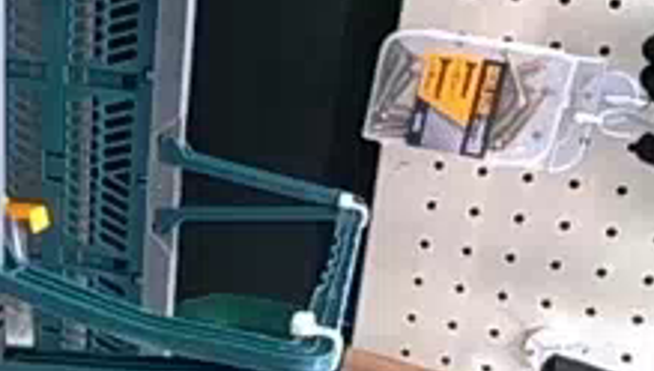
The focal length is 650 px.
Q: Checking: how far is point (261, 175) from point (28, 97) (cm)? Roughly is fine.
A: Roughly 16 cm.
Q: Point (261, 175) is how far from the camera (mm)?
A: Roughly 377 mm.
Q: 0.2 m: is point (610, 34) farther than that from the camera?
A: Yes.
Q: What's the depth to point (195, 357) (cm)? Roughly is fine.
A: Roughly 20 cm.
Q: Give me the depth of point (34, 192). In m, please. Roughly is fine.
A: Roughly 0.40 m.
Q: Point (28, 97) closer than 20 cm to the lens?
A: No.
